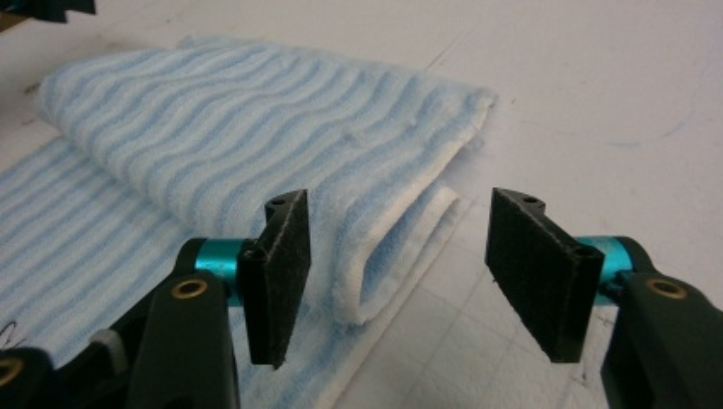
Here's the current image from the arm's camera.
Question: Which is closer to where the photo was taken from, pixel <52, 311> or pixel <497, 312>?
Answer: Pixel <497, 312>

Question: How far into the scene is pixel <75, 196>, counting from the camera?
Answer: 208 millimetres

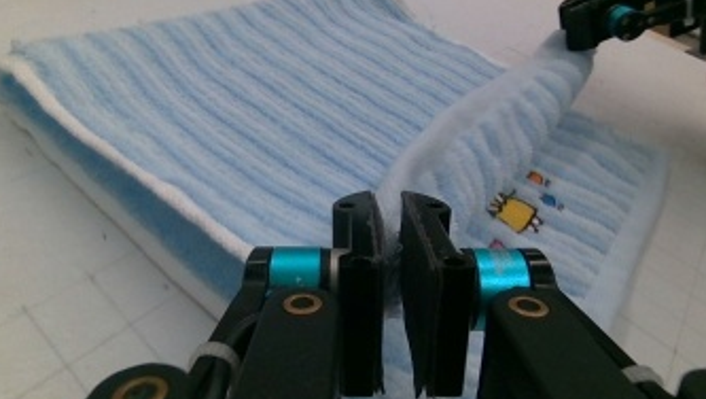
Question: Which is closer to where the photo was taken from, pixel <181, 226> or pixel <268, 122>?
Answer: Pixel <181, 226>

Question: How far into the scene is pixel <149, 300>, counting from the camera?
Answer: 147 millimetres

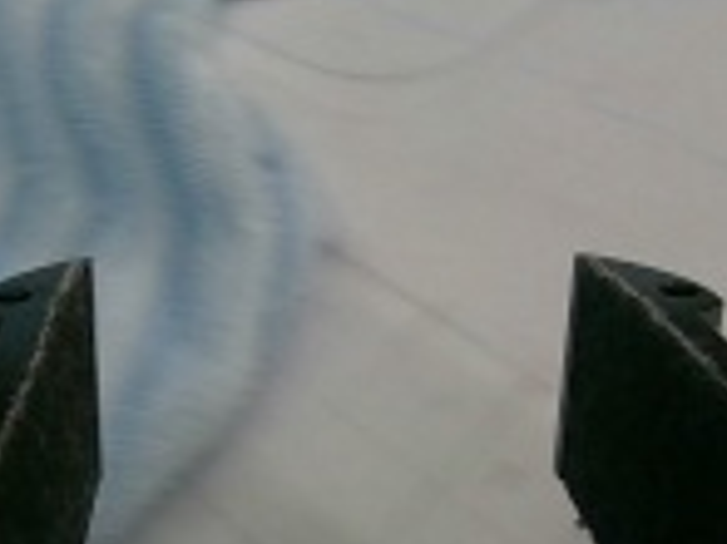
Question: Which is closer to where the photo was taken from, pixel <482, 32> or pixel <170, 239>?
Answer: Pixel <170, 239>

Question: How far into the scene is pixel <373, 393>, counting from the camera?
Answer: 160 millimetres

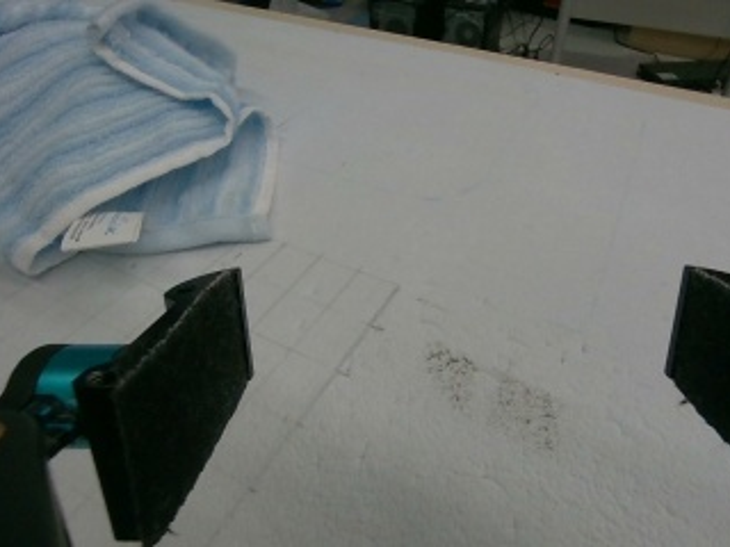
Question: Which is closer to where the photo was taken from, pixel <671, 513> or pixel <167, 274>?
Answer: Pixel <671, 513>

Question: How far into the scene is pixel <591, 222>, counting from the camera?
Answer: 233 millimetres

